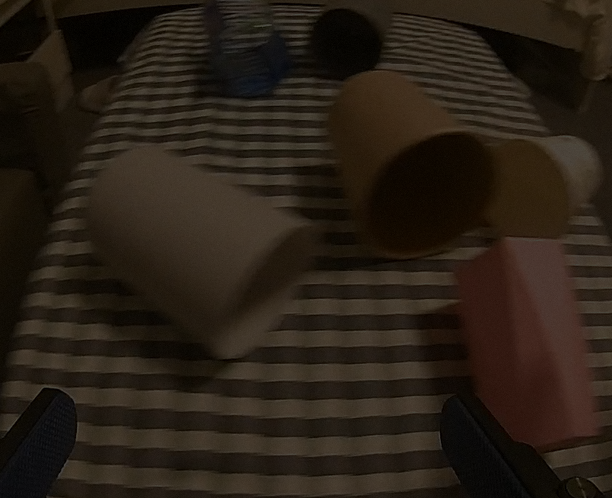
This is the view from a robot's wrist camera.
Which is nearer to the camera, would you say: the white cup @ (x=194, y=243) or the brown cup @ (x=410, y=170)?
The white cup.
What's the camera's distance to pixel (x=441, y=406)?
20.4 centimeters.
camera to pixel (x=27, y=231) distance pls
59.8 centimeters.
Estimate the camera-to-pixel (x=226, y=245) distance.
17.1 centimeters.
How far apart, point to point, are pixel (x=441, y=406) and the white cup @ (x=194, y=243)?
14.0 centimeters.
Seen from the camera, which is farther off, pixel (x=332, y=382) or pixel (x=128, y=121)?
Pixel (x=128, y=121).
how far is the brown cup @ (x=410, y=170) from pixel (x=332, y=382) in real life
15.2 centimeters.
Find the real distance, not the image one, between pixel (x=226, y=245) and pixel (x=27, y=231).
58.5 centimeters.
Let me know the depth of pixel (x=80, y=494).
15.8 centimeters.
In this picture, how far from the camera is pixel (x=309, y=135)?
32.3 centimeters.
